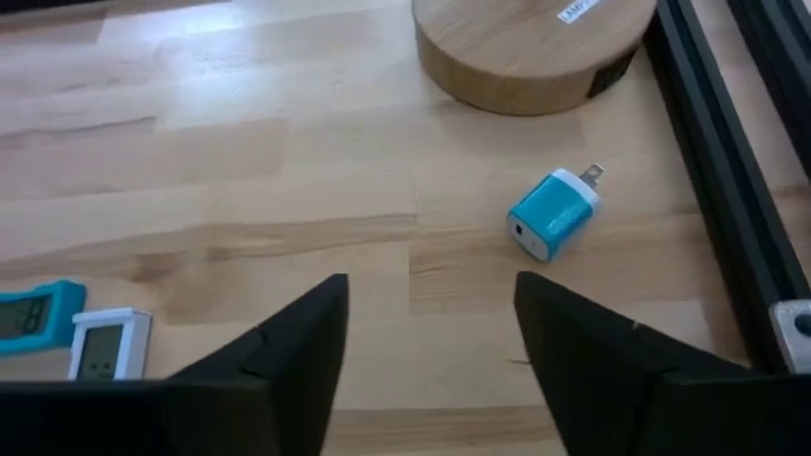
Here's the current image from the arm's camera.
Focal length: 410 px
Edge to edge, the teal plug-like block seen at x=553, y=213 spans 2.8 centimetres.
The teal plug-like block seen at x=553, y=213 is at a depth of 19.2 centimetres.
